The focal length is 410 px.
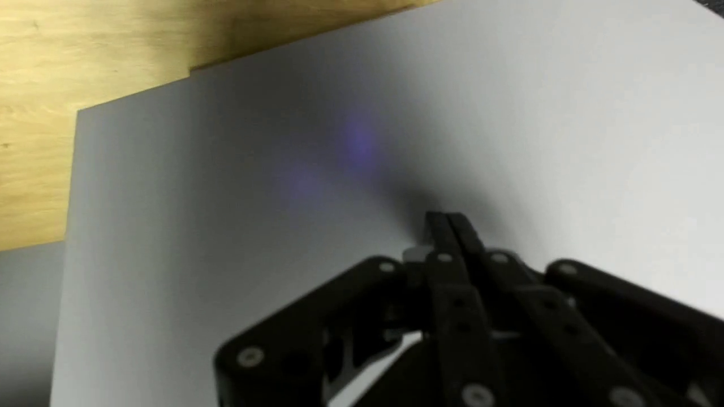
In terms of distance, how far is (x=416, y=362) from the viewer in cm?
8.9

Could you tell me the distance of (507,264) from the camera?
12.6 centimetres

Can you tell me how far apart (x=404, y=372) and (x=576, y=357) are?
0.035m

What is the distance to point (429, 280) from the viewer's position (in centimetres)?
11.8

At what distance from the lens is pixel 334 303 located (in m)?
0.106

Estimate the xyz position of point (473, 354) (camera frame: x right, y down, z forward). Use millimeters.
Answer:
(22, 30, 83)

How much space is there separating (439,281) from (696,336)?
60mm

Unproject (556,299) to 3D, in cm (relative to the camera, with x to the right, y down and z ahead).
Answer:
(4.7, 2.3, 10.2)

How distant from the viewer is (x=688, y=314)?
10.3 cm

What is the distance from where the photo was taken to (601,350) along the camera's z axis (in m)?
0.085

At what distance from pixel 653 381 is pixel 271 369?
3.43 inches

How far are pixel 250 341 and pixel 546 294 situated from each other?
0.073 metres

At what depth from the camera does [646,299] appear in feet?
0.357

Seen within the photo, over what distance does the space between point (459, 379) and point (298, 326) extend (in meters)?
0.040

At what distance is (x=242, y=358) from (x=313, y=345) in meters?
0.016

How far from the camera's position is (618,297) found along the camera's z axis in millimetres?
110

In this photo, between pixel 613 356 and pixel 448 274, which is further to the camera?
pixel 448 274

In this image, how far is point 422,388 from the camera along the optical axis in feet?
0.267

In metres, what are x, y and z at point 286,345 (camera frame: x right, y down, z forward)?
(-0.017, 0.031, 0.093)
